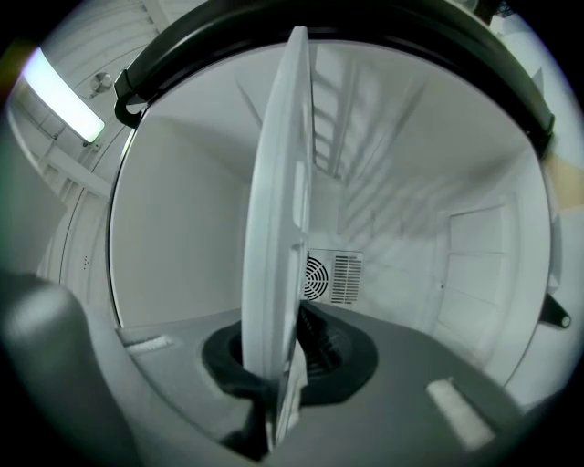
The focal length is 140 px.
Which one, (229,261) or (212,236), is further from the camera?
(229,261)

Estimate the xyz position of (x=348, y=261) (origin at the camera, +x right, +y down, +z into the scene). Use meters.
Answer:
(0.098, 0.051, 0.231)

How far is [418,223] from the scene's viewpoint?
201 millimetres

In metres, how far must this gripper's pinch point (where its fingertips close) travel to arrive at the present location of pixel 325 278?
0.146

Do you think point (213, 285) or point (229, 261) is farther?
point (229, 261)

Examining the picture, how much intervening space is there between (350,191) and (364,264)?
0.135 metres

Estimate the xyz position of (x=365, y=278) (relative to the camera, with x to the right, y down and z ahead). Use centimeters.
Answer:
(13.0, 8.3, 22.3)

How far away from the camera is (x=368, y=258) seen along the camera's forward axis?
0.225m

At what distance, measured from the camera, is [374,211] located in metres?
0.222

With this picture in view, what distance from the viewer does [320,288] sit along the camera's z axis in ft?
0.768

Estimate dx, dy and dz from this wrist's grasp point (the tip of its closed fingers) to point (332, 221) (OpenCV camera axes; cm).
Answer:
(7.7, -7.3, 12.9)

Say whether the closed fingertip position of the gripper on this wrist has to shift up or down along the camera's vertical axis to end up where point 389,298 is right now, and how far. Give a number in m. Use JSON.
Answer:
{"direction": "down", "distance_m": 0.070}

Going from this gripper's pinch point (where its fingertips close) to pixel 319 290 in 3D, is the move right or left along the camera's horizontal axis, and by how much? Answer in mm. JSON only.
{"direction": "right", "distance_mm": 56}

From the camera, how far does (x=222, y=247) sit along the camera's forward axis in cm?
21.4

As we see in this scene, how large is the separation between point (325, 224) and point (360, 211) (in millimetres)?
69

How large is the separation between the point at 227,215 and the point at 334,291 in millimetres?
231

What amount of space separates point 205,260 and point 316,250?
0.585 feet

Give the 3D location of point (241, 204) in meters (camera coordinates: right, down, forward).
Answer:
(-0.100, -0.054, 0.255)

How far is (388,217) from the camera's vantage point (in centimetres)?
21.6

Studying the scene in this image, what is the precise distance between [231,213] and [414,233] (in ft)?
1.108

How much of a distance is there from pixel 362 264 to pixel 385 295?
78mm

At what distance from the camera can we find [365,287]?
0.222 meters

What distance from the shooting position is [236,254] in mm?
251

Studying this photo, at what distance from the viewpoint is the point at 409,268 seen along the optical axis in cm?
20.6
